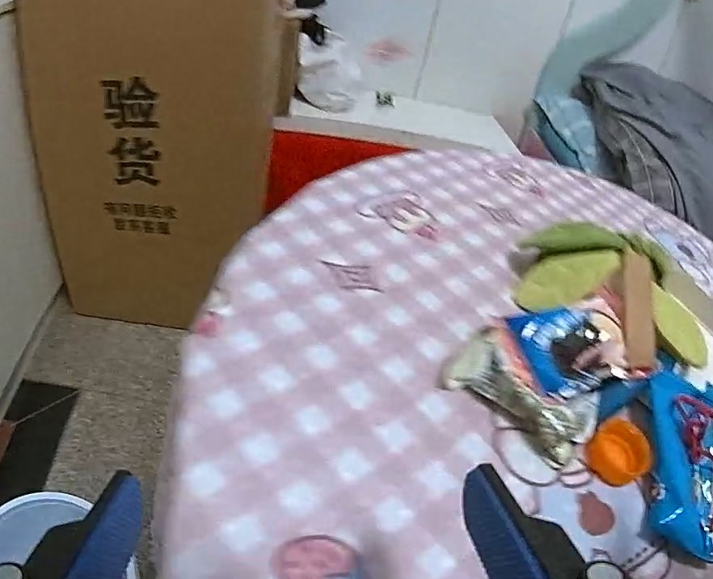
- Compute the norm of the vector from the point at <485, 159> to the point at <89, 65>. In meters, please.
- The point at <485, 159> and the point at <89, 65> are 0.684 meters apart.
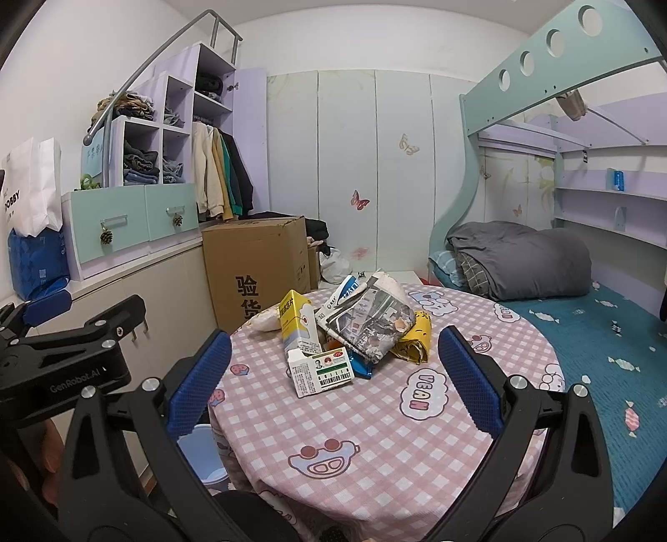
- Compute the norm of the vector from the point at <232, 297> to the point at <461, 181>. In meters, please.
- The point at <232, 297> and the point at <461, 181> are 1.601 meters apart.
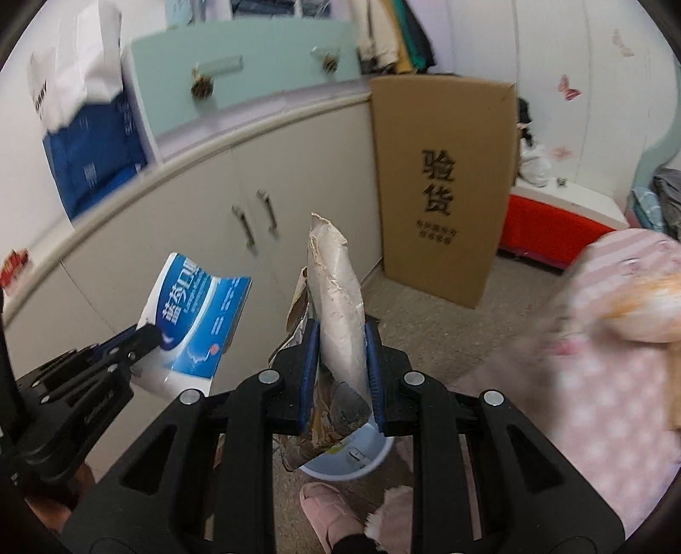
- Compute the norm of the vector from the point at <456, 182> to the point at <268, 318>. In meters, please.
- The point at <456, 182> and the point at <268, 318> are 0.671 meters apart.
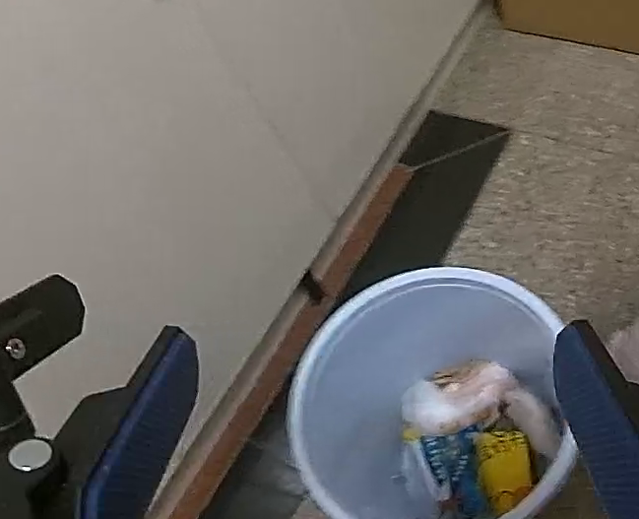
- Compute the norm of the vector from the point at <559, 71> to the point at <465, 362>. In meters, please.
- The point at <559, 71> and the point at <465, 362> are 0.538 meters apart.
